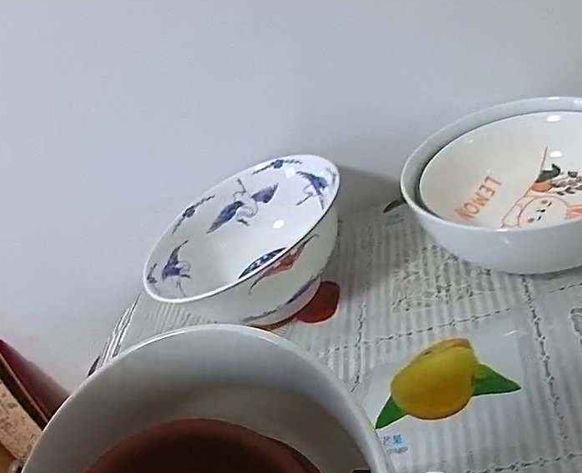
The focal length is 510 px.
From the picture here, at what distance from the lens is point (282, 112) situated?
0.464m

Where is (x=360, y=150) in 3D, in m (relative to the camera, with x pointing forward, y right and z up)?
(0.472, 0.062, 0.081)

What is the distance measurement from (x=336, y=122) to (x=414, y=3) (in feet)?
0.423

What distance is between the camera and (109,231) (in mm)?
561

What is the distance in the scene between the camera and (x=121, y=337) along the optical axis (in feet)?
1.721

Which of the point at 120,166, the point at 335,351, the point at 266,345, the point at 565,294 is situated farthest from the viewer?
the point at 120,166

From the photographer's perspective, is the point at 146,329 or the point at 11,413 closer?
the point at 146,329

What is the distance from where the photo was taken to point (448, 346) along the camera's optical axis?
1.013ft

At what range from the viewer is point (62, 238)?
22.69 inches

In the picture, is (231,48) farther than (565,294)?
Yes

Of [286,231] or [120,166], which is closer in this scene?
[286,231]

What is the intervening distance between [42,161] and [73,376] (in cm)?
34.9

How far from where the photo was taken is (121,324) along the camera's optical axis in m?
0.551

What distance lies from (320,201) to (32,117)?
0.329 metres

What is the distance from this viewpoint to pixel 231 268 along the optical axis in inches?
18.82

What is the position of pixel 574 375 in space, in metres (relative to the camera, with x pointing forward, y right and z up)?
(0.252, 0.161, -0.075)

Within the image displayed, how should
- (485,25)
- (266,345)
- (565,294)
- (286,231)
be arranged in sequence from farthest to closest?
(286,231)
(485,25)
(565,294)
(266,345)

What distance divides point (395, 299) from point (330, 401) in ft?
0.890

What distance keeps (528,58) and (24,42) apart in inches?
18.63

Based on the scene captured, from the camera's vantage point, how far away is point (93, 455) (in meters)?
0.141

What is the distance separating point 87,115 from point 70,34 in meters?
0.087

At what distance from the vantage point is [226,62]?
0.445 metres

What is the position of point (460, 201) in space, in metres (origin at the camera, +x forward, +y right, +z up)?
(0.396, 0.133, 0.031)
